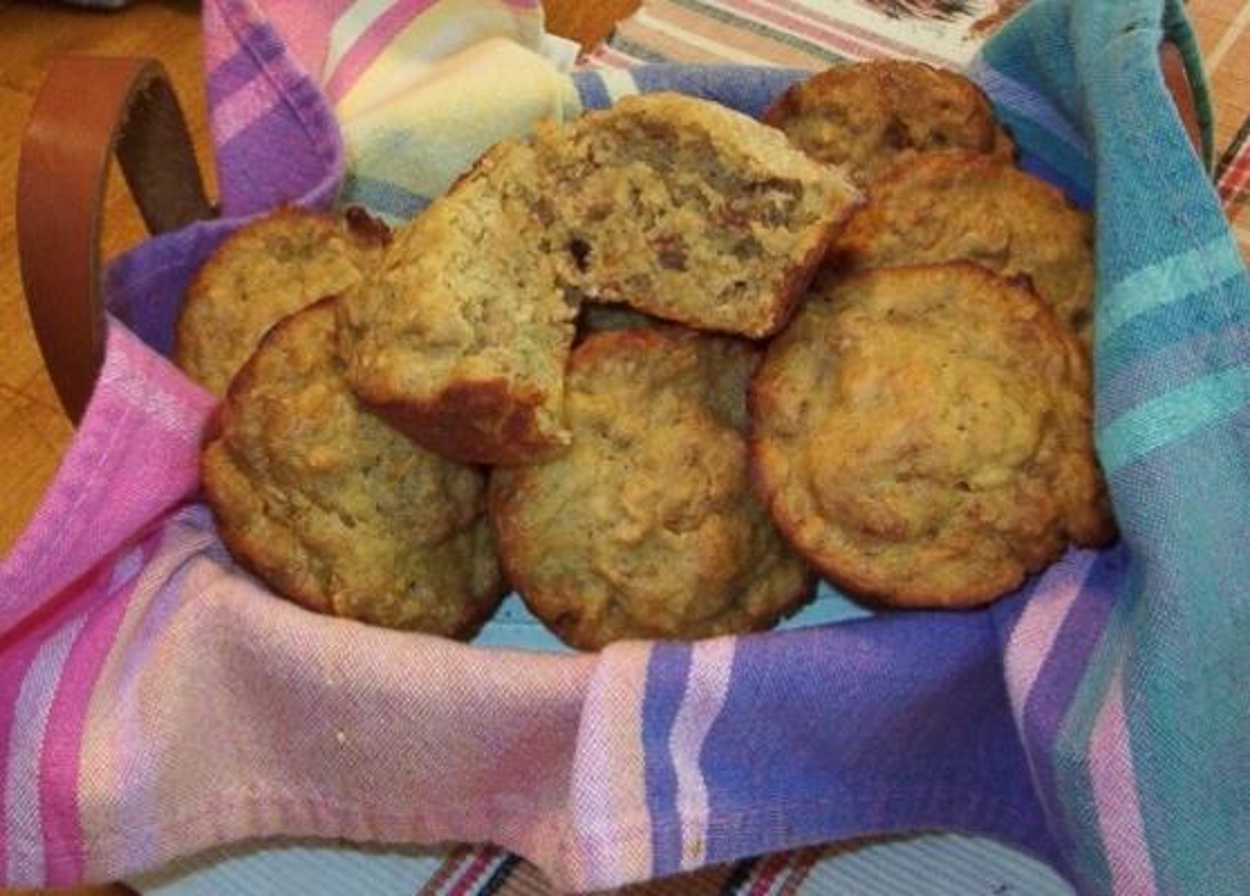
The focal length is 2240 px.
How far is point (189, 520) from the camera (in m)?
0.48
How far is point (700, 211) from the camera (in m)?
0.46
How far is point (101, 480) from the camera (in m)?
0.46
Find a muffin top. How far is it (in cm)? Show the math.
Position in the image: (928, 435)
Endpoints: (776, 341), (1103, 543)
Apparent size = √((1103 − 776)² + (543 − 341)²) = 384 px
True size ≈ 7.7 cm
Depth = focal length × true size ÷ apparent size = 2240 × 7.7 ÷ 384 = 44.9 cm
